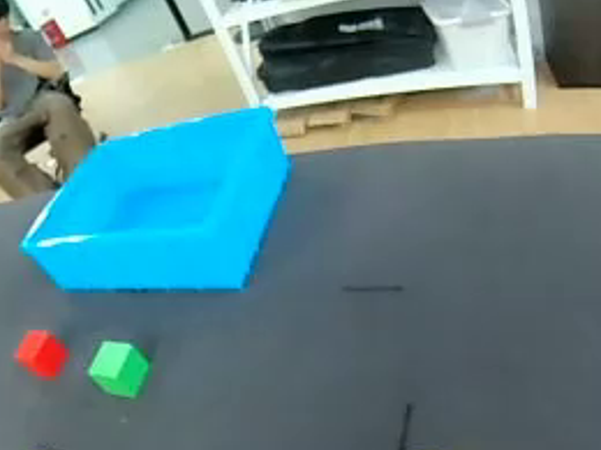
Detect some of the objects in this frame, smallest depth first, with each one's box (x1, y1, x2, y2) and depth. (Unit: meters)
- green cube: [88, 342, 150, 399]; 0.348 m
- red cube: [16, 330, 69, 378]; 0.404 m
- blue plastic bin: [23, 108, 289, 291]; 0.504 m
- white metal shelf: [264, 65, 522, 111]; 1.582 m
- cardboard box: [307, 104, 351, 129]; 1.842 m

